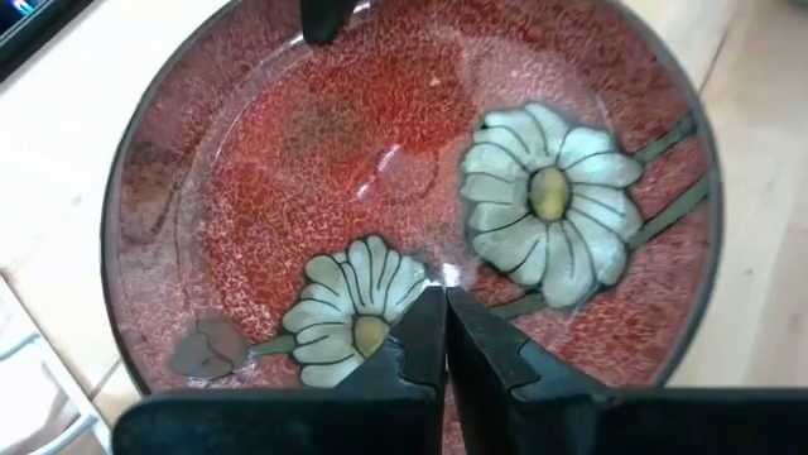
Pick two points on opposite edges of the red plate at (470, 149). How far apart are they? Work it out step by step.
True size ≈ 21.6 cm
Opposite edges: (106, 197), (719, 188)
Size in the image = √((719 − 106)² + (197 − 188)²) = 613 px
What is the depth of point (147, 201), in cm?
16.3
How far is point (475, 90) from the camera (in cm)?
17.1
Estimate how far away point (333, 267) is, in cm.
16.4
